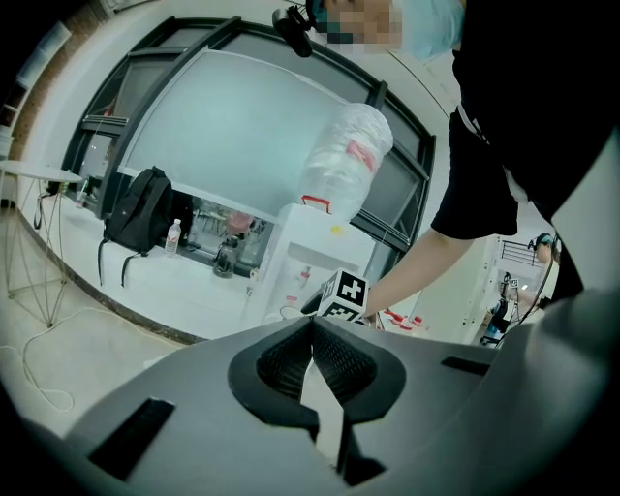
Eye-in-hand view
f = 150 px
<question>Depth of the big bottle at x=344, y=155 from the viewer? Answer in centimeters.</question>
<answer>44.7 centimeters</answer>
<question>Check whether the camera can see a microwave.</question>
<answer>No</answer>
